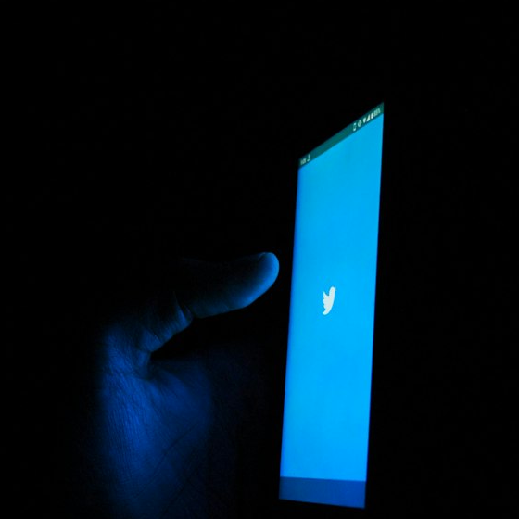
Of the smartphone and point (458,257), which is a longer way from the camera? The smartphone.
how far away is point (404,314) from the camera in this shot
Roughly is fine. Maybe 8 in.
Let me check the distance from point (69,53) to point (458,257). Roughly is fine. That's roughly 8 in.
I need the actual distance from point (166,508) to the smartphone located at (332,318), not the on-screen one. Roughly is fine. roughly 4 in
what depth is point (69,53) at
Roughly is fine. It's roughly 13 in from the lens.
How far away does point (166,508) sit from the point where this was shot? Roughly is fine. About 11 in from the camera.
